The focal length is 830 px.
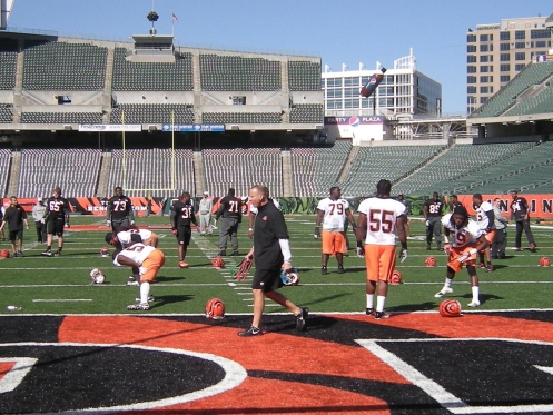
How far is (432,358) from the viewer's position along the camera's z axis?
8.59 meters

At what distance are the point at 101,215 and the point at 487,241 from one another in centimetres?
4140

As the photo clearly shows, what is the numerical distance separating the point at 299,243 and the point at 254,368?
1974cm

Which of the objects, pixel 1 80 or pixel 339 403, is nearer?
pixel 339 403

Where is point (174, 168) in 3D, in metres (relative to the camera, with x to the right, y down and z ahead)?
(-7.82, -2.94, 63.02)

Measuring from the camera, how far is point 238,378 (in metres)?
7.68

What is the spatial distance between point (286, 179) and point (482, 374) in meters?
55.8

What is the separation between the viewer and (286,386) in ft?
24.2

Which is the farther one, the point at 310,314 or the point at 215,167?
the point at 215,167

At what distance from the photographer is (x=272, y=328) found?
1050 cm

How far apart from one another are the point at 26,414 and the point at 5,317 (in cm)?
543

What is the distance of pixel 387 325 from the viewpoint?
35.5 feet

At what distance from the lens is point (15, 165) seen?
62.1 meters

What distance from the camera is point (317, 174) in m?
63.6

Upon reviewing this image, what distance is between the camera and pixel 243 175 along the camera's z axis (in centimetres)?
6310

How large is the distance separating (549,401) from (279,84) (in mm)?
64377

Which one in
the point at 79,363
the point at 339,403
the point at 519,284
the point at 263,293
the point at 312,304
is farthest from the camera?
the point at 519,284

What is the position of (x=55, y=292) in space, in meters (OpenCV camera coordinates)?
(-3.99, 1.52, 14.70)

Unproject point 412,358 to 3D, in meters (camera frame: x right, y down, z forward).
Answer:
(1.41, 1.58, 8.60)

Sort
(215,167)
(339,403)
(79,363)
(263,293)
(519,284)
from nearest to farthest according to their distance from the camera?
(339,403)
(79,363)
(263,293)
(519,284)
(215,167)

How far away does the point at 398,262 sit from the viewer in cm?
2074

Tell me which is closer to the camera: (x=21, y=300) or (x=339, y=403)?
(x=339, y=403)

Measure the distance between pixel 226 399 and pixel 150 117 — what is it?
60.7 m
